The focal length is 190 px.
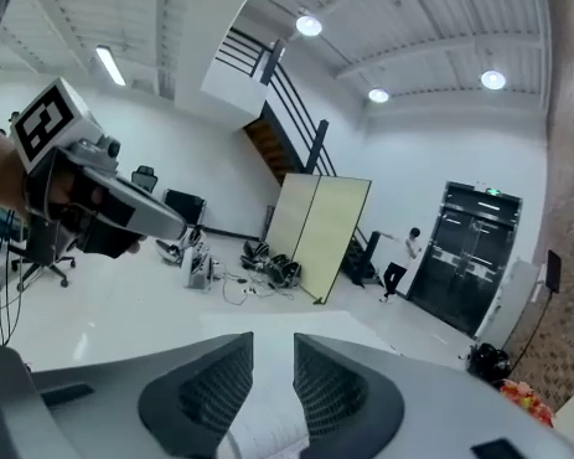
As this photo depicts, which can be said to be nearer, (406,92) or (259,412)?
(259,412)

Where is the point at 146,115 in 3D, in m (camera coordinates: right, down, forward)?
(-2.824, -2.424, 2.969)

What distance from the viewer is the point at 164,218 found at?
0.480ft

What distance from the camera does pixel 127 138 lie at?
2.849 metres

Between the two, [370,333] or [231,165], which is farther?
[231,165]

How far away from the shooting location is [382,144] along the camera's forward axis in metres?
5.620

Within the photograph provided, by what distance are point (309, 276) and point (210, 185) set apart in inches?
120.83

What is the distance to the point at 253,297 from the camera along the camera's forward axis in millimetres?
2153

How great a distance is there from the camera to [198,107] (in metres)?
2.999

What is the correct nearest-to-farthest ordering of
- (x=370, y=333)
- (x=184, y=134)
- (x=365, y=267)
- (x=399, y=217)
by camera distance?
(x=370, y=333) → (x=184, y=134) → (x=365, y=267) → (x=399, y=217)

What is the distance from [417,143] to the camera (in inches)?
187.32

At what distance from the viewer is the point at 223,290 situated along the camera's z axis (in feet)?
6.602

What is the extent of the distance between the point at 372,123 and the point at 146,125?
266.04 inches

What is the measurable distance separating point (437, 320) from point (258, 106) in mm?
5894

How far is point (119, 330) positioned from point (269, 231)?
308.9cm

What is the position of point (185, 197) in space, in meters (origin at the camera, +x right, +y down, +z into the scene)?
(-2.093, -0.686, 3.538)

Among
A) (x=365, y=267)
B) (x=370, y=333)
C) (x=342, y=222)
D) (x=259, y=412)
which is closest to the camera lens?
(x=259, y=412)

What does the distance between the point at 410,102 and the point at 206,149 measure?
6280 mm

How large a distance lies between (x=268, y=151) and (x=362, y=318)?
4012mm

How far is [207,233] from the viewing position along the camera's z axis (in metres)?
4.227

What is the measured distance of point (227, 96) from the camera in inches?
103.02

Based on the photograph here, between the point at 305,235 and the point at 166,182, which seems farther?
the point at 166,182

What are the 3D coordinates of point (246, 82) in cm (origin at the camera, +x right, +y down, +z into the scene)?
(-64.0, -248.9, 268.7)
